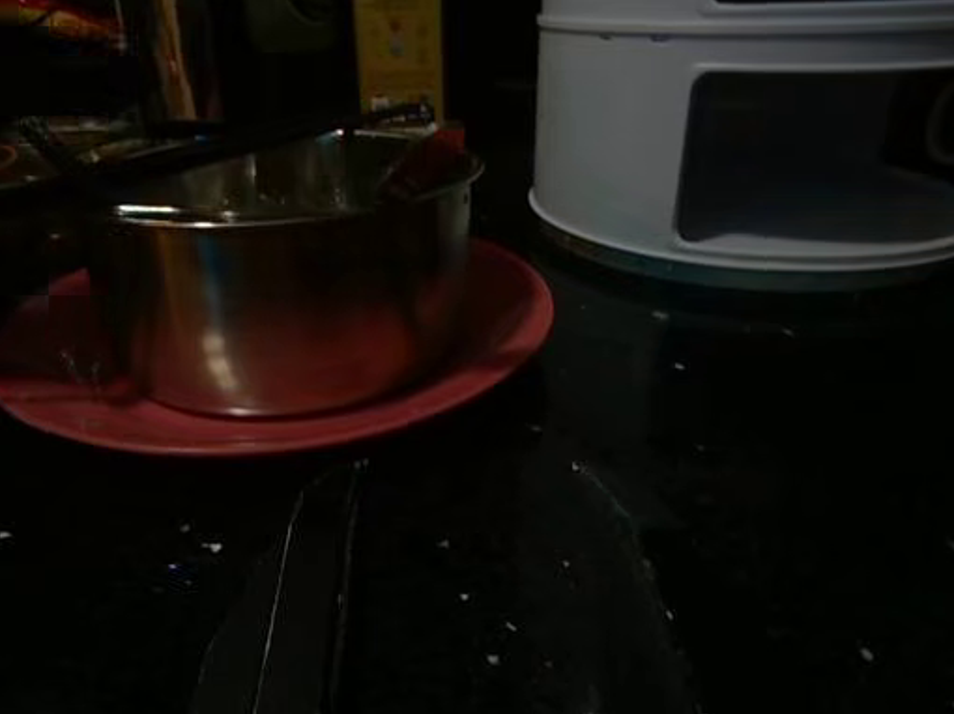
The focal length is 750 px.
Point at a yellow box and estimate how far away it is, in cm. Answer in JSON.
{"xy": [395, 34], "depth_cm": 57.9}
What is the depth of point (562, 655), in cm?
16.8
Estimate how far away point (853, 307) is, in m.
0.331
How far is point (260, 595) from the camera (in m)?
0.078
